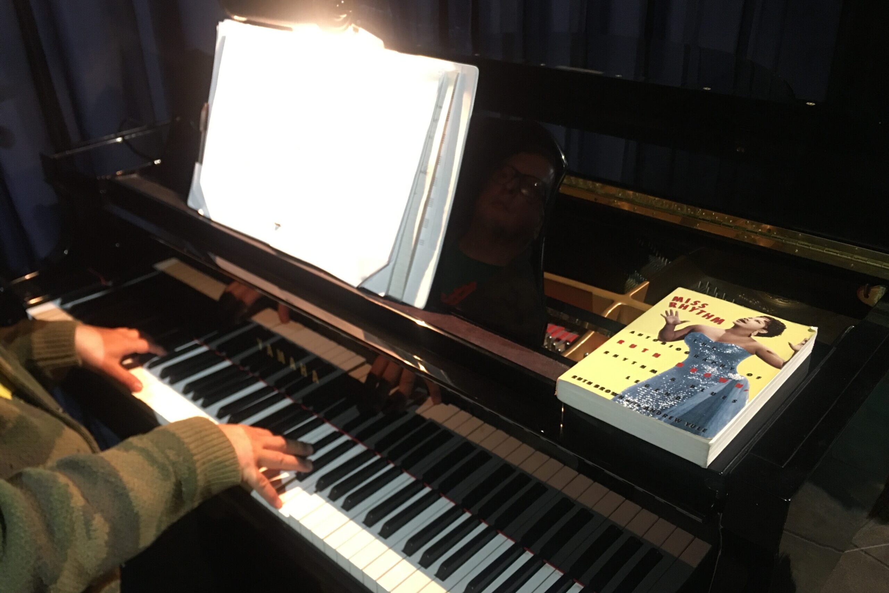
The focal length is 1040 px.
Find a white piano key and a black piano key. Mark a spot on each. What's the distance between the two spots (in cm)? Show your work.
White piano key: at (389, 544), depth ≈ 100.6 cm
Black piano key: at (465, 553), depth ≈ 97.9 cm
Offset in the image plane ≈ 7.3 cm
Depth offset = 100.6 - 97.9 = 2.7 cm
Total distance = sqrt(offset in the image plane^2 + depth offset^2) = sqrt(7.3^2 + 2.7^2) = 7.8 cm
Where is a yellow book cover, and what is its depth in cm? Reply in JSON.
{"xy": [691, 361], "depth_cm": 87.4}
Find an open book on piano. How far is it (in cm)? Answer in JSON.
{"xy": [335, 151], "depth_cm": 110.3}
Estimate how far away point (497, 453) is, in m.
0.98
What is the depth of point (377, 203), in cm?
106.6
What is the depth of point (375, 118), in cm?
106.4
